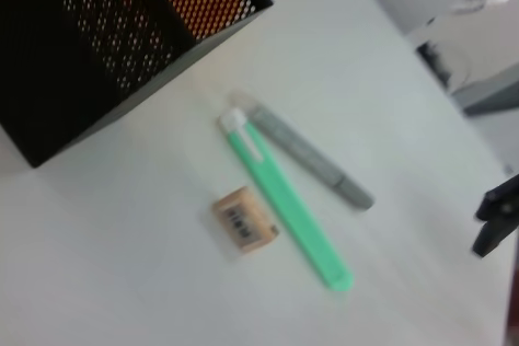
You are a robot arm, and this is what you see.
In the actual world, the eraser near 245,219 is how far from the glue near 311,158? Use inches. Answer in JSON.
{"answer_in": 4.2}
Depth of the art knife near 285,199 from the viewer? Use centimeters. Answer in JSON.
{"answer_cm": 40.2}
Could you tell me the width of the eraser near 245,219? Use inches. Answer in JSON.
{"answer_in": 1.0}
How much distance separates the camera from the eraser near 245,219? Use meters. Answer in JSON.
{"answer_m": 0.357}
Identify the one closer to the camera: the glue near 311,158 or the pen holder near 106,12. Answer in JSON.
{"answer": "pen holder"}
